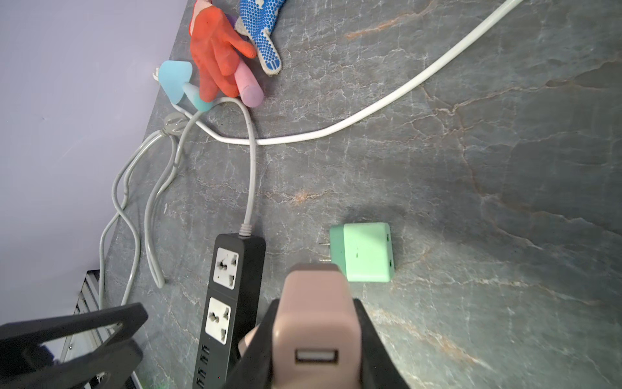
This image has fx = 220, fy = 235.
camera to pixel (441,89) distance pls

18.1 cm

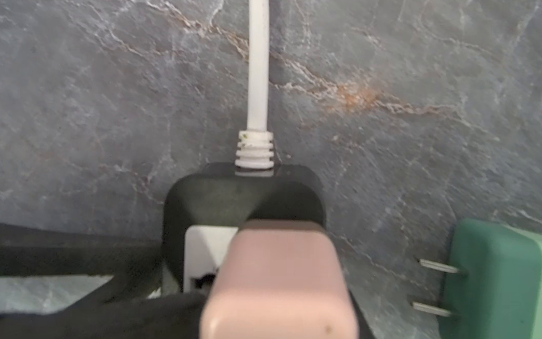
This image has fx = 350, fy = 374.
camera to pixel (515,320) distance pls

10.6 cm

